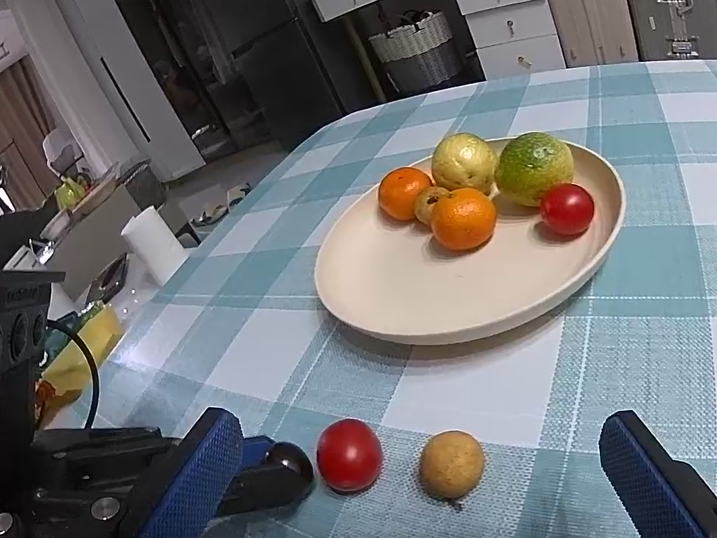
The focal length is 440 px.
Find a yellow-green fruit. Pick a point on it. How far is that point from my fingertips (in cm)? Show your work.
Where the fingertips would meet: pixel (424, 414), depth ≈ 12.9 cm
Yellow-green fruit: pixel (454, 455), depth ≈ 15.8 cm
Forward = object depth − fingertip depth = 15.8 − 12.9 = 2.9 cm
Right of the fingertips ≈ 1.2 cm
Down from the fingertips ≈ 2.5 cm
Distance = √(forward² + right² + down²) = √(2.9² + 1.2² + 2.5²) = 4.0 cm
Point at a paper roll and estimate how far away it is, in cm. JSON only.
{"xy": [146, 234], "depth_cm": 62.7}
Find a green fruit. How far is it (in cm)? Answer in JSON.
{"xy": [536, 163], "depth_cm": 25.4}
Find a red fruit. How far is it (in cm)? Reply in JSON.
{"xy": [351, 459], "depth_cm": 17.0}
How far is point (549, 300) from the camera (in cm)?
19.3
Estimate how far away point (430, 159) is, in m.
0.342
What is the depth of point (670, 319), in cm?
18.8
